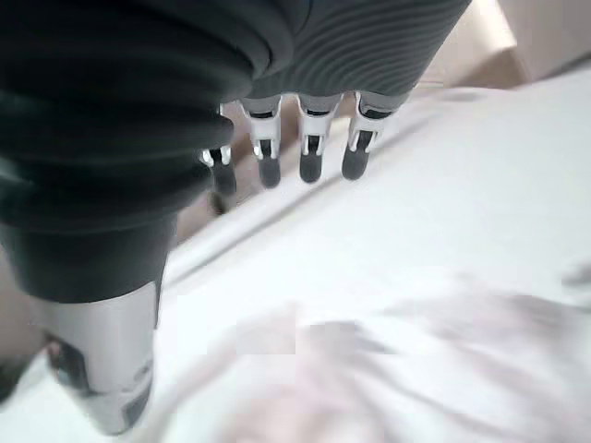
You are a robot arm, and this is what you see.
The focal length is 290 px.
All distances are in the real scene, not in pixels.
A straight line from pixel [410, 377] to pixel [475, 354] would be 35 millimeters long.
Along the camera's viewing axis, pixel [100, 98] is 43 millimeters out.
From the viewpoint of this photo, pixel [391, 409] is 154 millimeters away.
In this photo, of pixel [342, 54] and pixel [184, 27], the one closer to the camera is pixel [184, 27].
The range from the camera to pixel [86, 332] is 63 millimeters.
